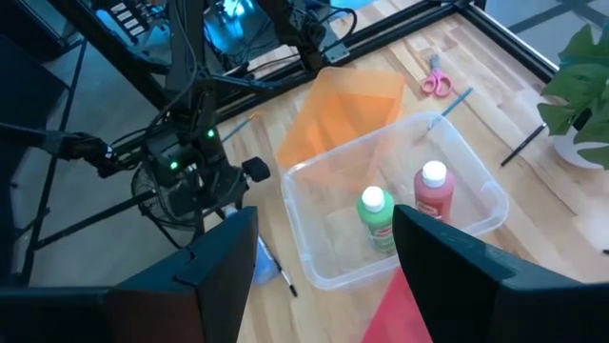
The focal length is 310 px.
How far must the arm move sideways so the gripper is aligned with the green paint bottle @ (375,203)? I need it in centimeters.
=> 7.9 cm to the right
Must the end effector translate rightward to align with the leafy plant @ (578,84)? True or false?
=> true
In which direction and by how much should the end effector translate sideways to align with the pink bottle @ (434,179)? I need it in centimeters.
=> 14.9 cm to the right
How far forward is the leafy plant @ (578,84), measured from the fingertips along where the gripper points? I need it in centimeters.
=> around 28.7 cm
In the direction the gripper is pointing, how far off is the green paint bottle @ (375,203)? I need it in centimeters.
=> around 25.1 cm
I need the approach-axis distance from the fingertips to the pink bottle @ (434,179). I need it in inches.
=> around 10.0 in
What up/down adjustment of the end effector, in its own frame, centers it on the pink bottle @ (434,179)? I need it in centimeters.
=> 8.9 cm down
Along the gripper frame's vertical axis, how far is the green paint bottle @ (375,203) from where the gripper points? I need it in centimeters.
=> 12.0 cm down
